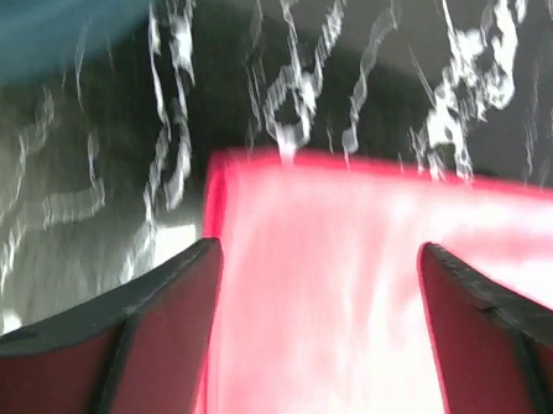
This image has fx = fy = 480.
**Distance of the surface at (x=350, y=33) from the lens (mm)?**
250 millimeters

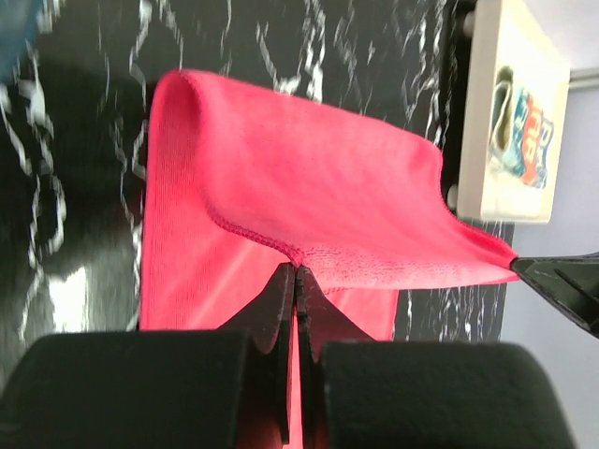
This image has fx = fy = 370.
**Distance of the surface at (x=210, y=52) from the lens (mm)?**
234 millimeters

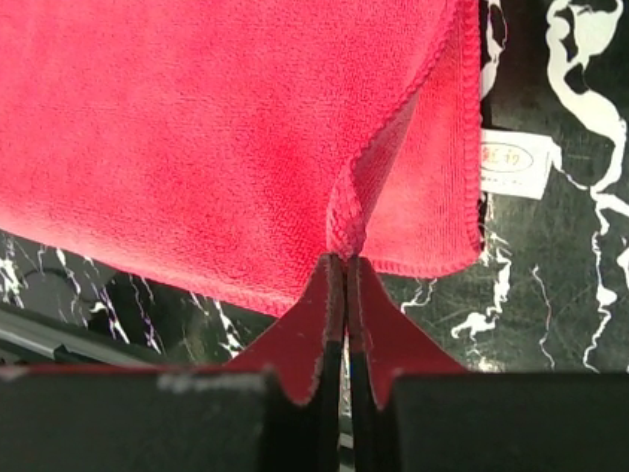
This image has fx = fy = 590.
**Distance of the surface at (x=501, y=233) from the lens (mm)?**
226 millimeters

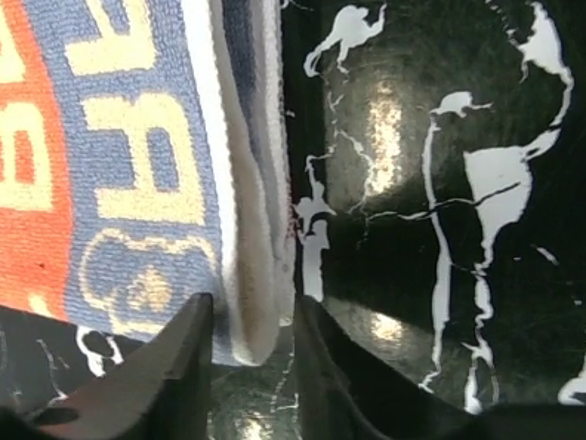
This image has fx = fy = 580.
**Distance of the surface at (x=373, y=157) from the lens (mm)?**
141 millimeters

